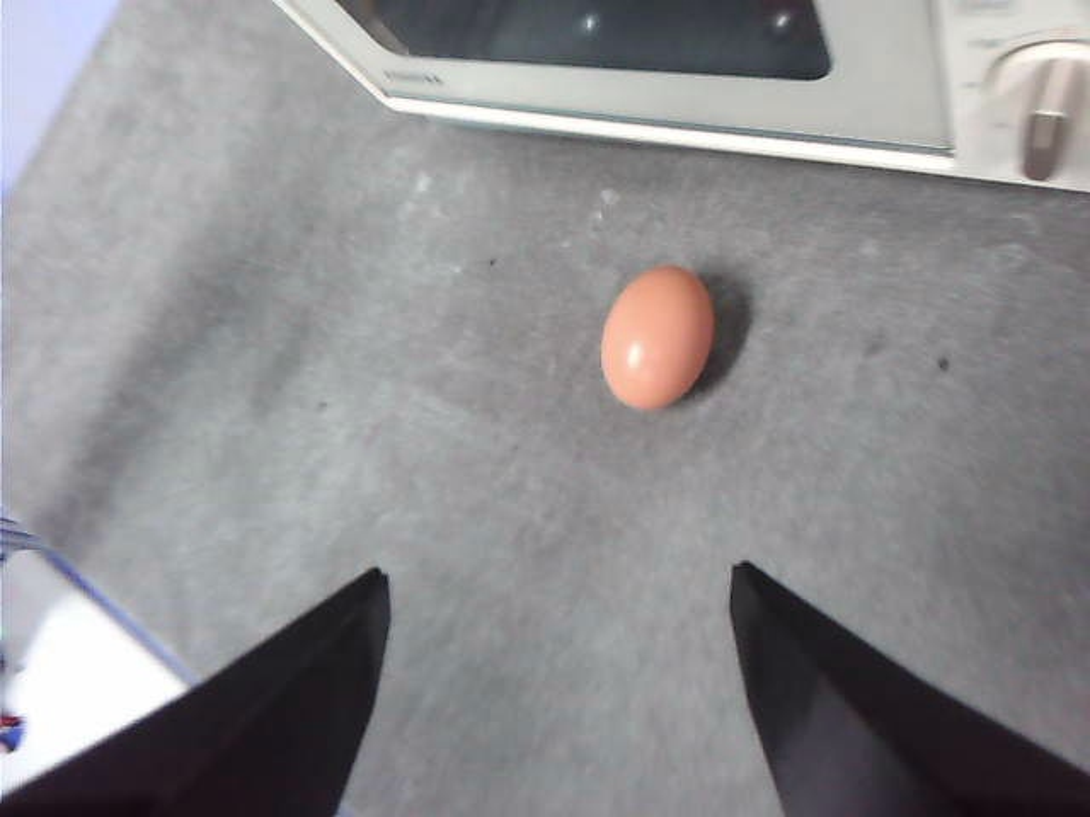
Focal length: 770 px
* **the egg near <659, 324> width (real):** 43 millimeters
